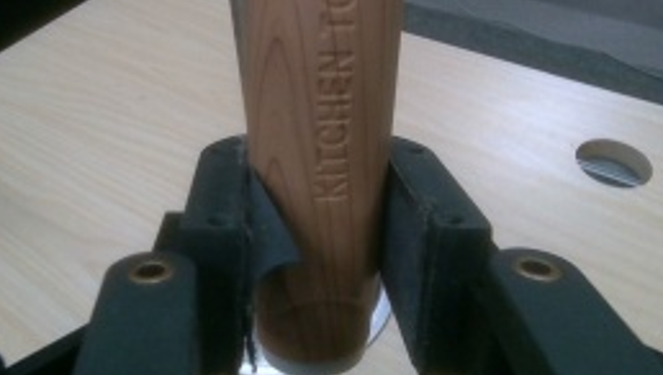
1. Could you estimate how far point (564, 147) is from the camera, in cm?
Close to 44 cm.
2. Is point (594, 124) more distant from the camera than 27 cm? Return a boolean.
True
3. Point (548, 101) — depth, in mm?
Depth: 471 mm.
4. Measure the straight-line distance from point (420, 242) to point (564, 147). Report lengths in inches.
The distance is about 15 in.
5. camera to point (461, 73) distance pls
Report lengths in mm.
The depth is 495 mm.
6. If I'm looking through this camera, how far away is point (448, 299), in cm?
Its depth is about 8 cm.
